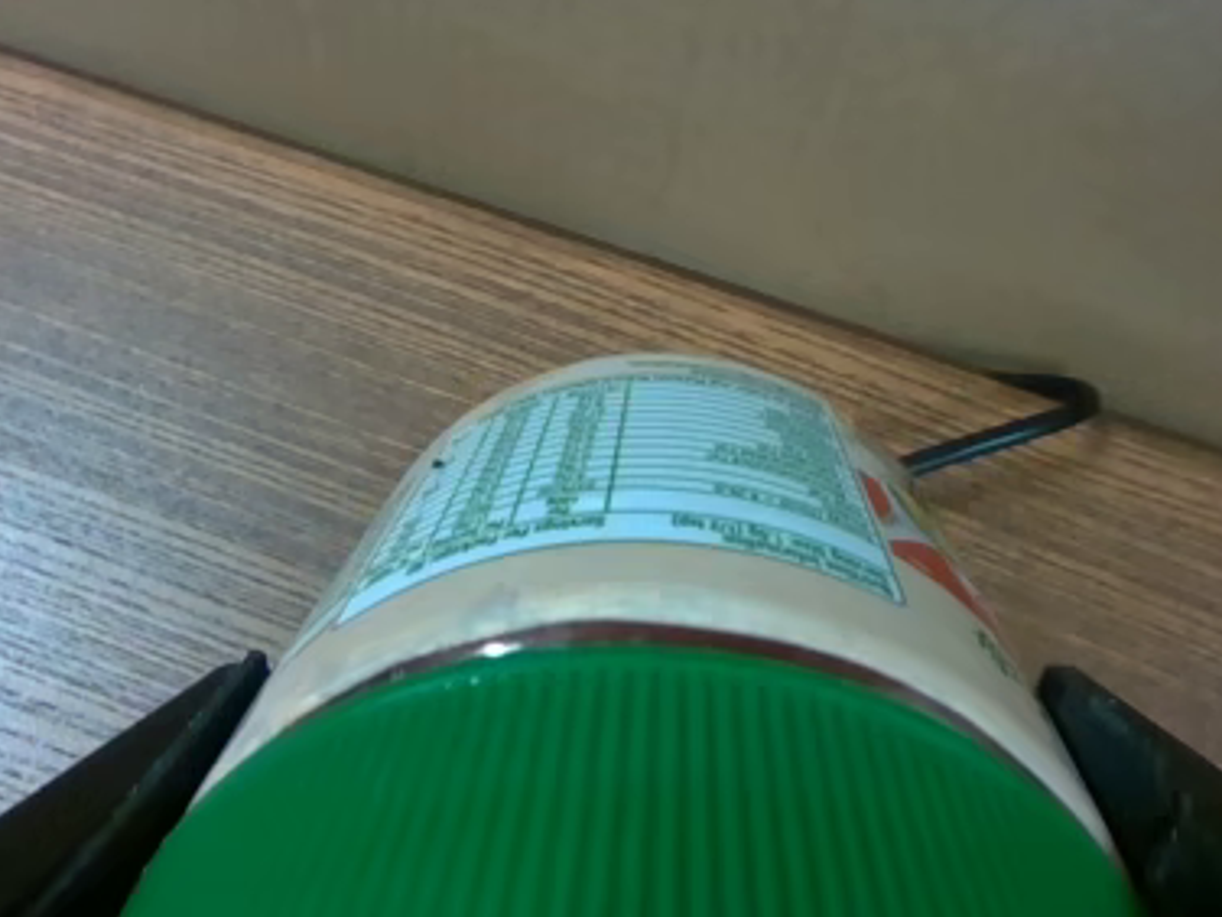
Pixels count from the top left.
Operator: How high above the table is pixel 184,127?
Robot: It's 0.0 centimetres up.
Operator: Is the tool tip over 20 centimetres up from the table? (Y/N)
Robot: N
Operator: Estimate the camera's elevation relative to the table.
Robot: The camera is at 22.6 centimetres.
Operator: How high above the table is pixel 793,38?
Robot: Its height is 8.5 centimetres.
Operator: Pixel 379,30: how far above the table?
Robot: It's 5.1 centimetres up.
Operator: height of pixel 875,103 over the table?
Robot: It's 7.6 centimetres up.
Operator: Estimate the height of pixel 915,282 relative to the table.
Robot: Its height is 2.5 centimetres.
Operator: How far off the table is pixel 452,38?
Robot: Its height is 5.6 centimetres.
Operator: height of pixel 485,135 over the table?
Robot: Its height is 2.7 centimetres.
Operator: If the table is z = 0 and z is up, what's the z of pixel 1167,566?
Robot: It's 0.0 centimetres up.
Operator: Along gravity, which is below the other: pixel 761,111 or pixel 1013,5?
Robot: It's pixel 761,111.
